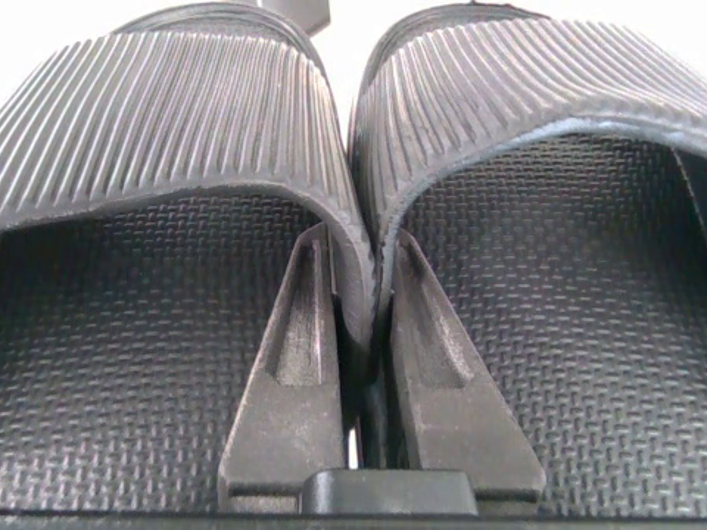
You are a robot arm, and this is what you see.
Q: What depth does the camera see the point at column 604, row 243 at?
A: about 13.6 centimetres
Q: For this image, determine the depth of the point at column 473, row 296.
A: about 12.5 centimetres
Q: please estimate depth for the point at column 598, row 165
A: about 14.8 centimetres
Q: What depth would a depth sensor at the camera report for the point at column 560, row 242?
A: about 13.6 centimetres
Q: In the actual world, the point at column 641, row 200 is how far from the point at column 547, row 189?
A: about 2.7 centimetres
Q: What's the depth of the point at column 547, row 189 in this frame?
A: about 14.3 centimetres
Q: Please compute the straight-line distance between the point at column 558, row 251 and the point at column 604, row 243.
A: about 1.3 centimetres
